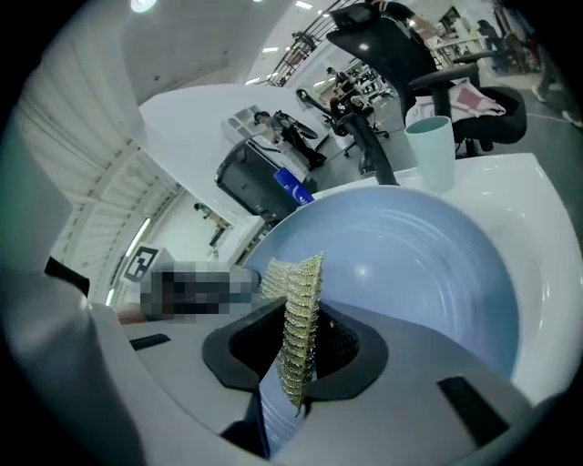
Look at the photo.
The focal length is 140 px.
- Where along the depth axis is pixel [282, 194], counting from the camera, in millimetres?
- 1418 mm.
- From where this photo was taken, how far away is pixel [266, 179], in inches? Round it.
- 52 in.
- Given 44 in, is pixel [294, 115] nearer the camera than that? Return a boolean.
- False
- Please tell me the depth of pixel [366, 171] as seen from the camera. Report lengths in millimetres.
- 187 mm.
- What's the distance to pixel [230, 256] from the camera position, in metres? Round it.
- 0.84 m.
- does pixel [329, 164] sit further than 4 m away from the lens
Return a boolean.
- False
